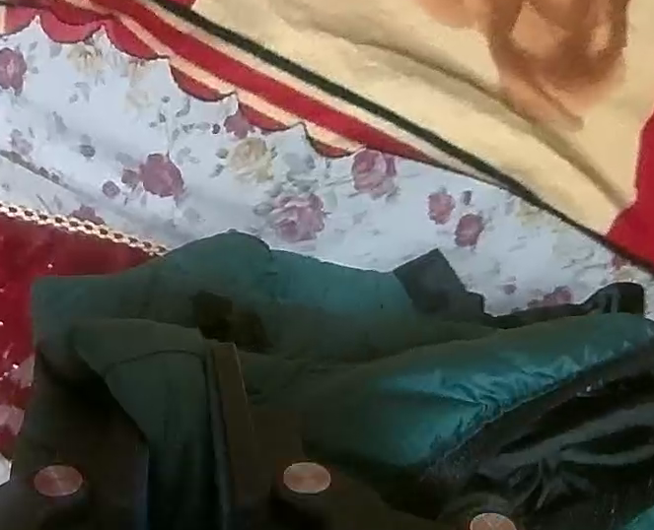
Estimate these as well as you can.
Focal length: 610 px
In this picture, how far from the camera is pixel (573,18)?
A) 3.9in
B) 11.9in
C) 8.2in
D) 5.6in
B
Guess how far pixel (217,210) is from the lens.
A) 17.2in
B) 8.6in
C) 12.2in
C
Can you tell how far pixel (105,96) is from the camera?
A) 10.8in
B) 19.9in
A
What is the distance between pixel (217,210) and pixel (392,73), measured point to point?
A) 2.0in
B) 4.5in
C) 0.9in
B
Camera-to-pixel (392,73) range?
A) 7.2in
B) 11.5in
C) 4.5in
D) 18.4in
B
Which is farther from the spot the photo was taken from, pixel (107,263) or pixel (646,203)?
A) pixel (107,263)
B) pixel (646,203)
B
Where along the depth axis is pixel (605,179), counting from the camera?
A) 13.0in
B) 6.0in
A
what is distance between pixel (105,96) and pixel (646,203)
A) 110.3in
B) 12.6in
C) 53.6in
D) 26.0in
B
